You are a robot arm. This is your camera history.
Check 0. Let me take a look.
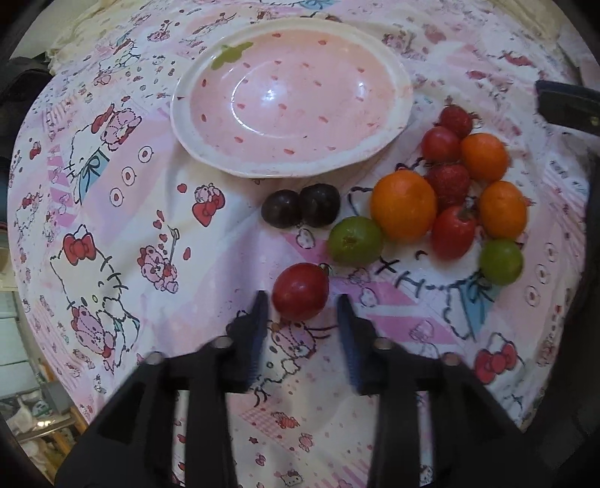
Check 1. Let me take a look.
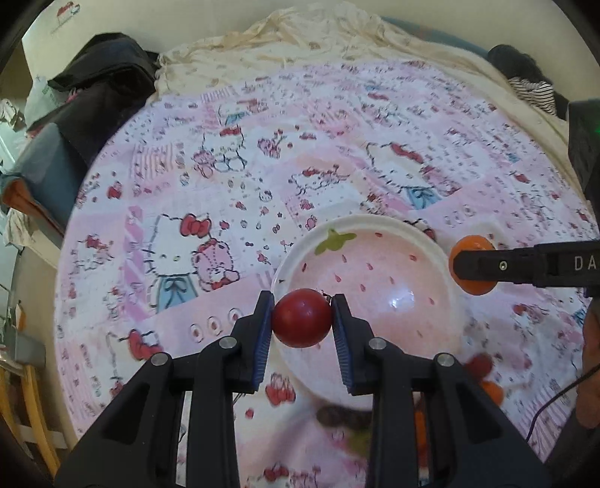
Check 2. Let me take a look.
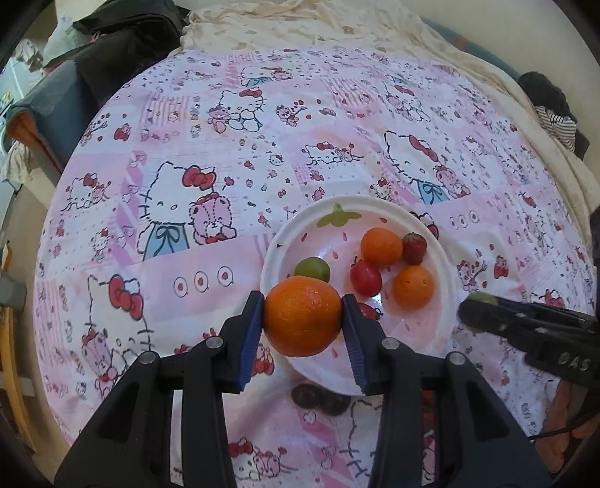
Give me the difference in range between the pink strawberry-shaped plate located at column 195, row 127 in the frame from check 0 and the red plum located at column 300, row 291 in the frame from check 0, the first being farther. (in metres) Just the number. 0.040
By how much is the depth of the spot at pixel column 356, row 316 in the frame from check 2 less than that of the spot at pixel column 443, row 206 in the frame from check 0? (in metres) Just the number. 0.031
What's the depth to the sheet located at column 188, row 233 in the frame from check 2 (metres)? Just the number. 0.200
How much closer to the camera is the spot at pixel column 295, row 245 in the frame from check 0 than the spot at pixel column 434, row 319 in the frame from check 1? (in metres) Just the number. 0.061
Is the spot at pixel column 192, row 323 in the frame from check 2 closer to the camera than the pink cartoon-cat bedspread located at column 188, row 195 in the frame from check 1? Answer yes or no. Yes
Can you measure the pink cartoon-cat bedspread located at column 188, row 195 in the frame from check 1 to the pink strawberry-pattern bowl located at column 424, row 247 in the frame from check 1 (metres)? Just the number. 0.304
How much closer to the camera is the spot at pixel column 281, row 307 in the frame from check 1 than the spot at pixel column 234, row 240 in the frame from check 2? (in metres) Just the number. 0.105
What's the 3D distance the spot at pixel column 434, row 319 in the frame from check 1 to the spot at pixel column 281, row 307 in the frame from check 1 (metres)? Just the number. 0.187
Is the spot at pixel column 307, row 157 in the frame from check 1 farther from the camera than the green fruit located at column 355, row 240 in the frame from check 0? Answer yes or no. Yes
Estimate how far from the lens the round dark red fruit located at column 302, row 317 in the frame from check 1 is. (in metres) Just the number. 0.096
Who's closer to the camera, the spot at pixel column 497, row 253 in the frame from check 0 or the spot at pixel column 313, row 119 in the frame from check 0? spot at pixel column 497, row 253 in the frame from check 0
